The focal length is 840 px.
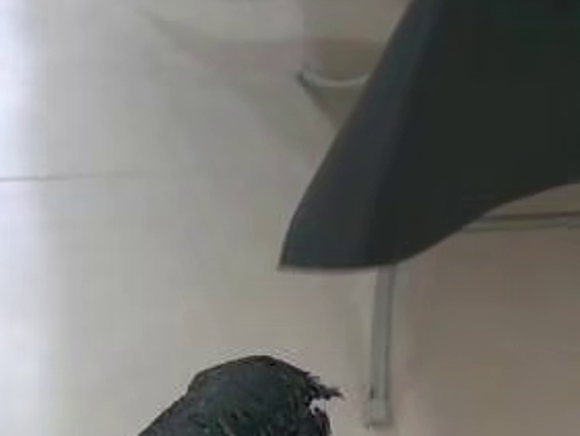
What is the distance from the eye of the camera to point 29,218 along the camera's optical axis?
0.954 metres

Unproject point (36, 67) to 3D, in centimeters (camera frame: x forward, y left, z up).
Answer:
(107.0, 28.8, 17.1)

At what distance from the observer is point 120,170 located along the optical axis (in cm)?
99.8

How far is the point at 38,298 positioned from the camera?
90.7 cm

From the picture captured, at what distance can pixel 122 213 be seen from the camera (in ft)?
3.169

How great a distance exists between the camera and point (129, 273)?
3.042 ft

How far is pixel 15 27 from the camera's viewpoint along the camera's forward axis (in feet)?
3.603

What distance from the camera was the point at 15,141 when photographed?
3.318 feet

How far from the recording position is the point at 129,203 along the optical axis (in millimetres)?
973

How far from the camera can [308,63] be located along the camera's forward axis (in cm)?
114.6

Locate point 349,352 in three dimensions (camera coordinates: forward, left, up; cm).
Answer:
(90.1, -6.5, -14.5)
